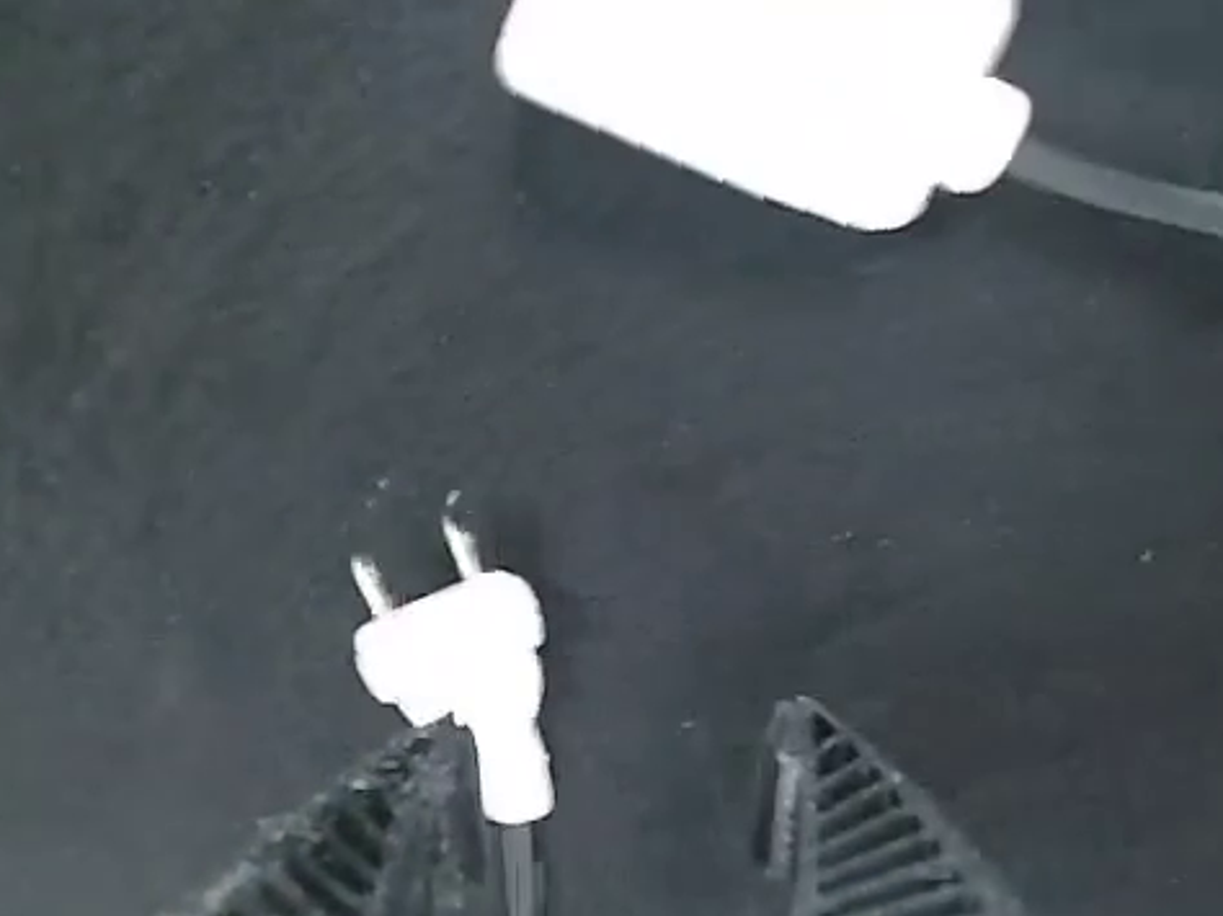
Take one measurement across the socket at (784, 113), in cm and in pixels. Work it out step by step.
Real span ≈ 5.3 cm
Opposite edges: (561, 113), (1030, 113)
Span in pixels = 1030 − 561 = 469 px
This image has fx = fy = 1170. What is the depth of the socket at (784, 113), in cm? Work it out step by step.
Distance = focal length × real span / span in pixels = 1170 × 5.3 / 469 = 13.2 cm
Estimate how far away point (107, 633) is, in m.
0.169
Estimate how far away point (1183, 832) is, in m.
0.183
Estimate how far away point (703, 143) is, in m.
0.130
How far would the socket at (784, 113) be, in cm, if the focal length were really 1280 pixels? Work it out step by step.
Distance = focal length × real span / span in pixels = 1280 × 5.3 / 469 = 14.5 cm
